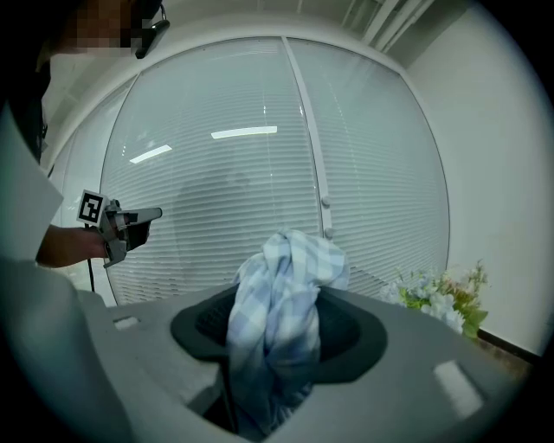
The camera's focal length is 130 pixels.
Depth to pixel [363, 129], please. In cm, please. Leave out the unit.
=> 45.7
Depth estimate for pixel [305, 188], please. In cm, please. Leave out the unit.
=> 44.7
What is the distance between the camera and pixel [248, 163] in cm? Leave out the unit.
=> 43.9
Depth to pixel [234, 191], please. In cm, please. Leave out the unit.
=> 43.7
